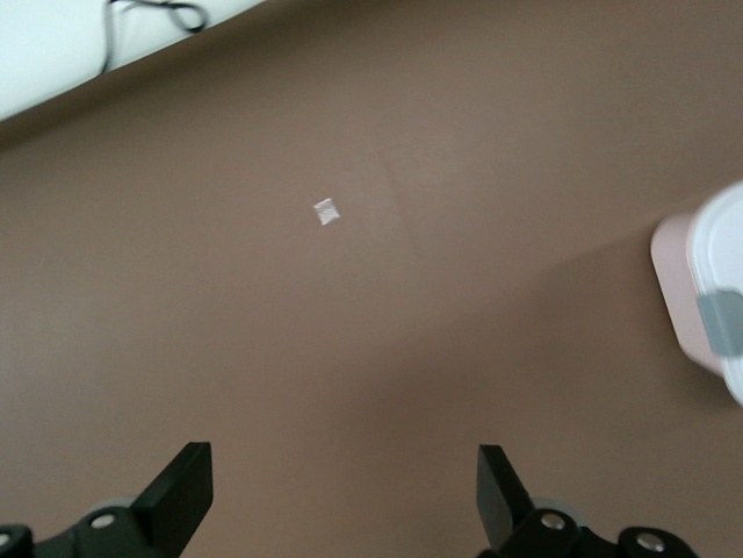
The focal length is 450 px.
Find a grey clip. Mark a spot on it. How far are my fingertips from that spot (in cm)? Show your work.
Where the fingertips would meet: pixel (346, 454), depth ~ 16.4 cm
Grey clip: pixel (721, 308), depth ~ 42.2 cm
Ahead = object depth - fingertip depth = 42.2 - 16.4 = 25.8 cm
Right of the fingertips ~ 33.8 cm
Down from the fingertips ~ -3.9 cm
Distance = sqrt(ahead**2 + right**2 + down**2) = sqrt(25.8**2 + 33.8**2 + (-3.9)**2) = 42.7 cm
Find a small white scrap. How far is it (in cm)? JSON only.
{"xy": [326, 209], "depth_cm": 58.3}
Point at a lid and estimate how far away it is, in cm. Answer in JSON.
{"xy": [715, 233], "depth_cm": 41.9}
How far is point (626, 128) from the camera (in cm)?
53.9
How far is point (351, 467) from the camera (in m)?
0.62
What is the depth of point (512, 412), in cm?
58.9
